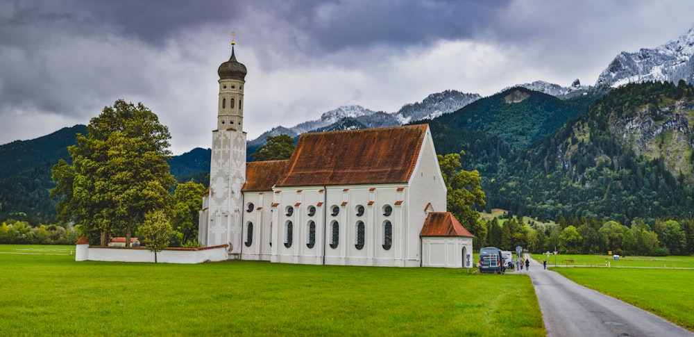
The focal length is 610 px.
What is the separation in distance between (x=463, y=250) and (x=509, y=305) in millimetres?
34893

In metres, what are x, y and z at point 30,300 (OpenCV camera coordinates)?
(-11.72, 4.89, 22.56)

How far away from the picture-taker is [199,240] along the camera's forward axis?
230 ft

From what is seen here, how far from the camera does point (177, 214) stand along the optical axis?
78250 mm

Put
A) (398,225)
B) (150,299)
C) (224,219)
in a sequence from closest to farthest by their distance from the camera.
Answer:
1. (150,299)
2. (398,225)
3. (224,219)

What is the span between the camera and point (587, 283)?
39.8 meters

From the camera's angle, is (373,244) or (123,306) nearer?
(123,306)

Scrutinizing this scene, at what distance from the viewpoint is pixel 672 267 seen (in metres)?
73.3

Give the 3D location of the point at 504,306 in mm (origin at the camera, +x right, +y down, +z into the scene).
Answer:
(5918, 5174, 22922)

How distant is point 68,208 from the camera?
200ft

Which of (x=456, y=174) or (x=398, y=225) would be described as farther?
(x=456, y=174)

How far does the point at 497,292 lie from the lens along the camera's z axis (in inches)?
1156

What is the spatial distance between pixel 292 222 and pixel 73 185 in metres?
21.9

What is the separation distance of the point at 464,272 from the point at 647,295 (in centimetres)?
2160

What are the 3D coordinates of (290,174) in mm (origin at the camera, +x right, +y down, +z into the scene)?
(-6149, 604, 66188)

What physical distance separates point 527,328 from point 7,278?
1110 inches

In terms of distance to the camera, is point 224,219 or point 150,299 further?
point 224,219

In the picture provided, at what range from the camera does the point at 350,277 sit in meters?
39.6

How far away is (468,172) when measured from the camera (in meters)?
71.4

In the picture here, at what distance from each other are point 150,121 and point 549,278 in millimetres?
42312

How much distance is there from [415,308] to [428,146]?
137ft

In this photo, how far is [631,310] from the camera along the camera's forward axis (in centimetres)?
2256

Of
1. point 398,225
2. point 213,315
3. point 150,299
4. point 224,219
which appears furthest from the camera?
point 224,219
